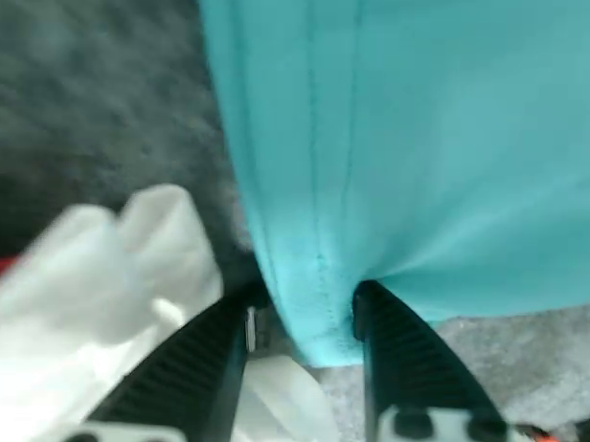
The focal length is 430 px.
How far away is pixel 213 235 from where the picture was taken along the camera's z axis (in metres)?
0.11

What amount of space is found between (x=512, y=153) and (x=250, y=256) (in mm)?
70

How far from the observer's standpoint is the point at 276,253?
0.353 feet

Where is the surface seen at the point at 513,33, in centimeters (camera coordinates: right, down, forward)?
(4.4, -3.8, 8.8)

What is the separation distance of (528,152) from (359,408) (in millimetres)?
128

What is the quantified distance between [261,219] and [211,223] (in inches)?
0.49

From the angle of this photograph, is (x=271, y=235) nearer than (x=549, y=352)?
Yes

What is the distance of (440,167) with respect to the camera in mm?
105

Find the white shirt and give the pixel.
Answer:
[111,270]

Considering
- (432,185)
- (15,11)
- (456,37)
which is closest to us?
(15,11)

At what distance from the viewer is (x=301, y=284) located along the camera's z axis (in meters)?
0.12

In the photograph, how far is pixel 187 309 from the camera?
10.3cm

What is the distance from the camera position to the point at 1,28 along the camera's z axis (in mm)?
67

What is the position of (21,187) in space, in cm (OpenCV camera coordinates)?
(-5.5, -0.7, 8.6)

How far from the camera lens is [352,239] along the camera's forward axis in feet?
0.36

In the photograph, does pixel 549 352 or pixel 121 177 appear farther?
pixel 549 352

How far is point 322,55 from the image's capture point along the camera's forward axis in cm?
8.1

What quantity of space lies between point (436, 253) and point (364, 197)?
3.3cm
